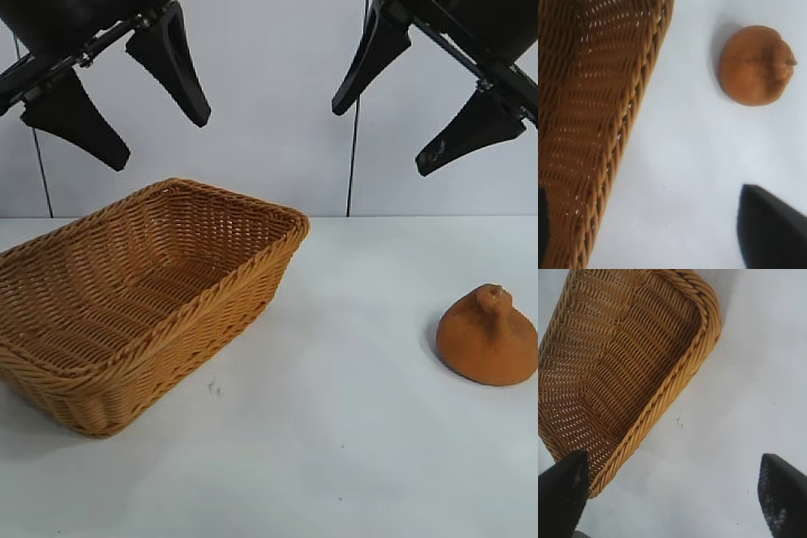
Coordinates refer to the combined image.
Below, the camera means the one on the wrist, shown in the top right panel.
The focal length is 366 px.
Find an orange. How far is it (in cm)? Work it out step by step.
Pixel: (755, 64)
Opposite edges: (735, 100), (775, 30)
Apparent span = √((775 - 735)² + (100 - 30)²) = 81 px
True span ≈ 8.4 cm
Depth = focal length × true span / apparent span = 366 × 8.4 / 81 = 38.0 cm
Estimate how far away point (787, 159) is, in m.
0.49
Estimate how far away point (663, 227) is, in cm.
39.6
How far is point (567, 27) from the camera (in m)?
0.31
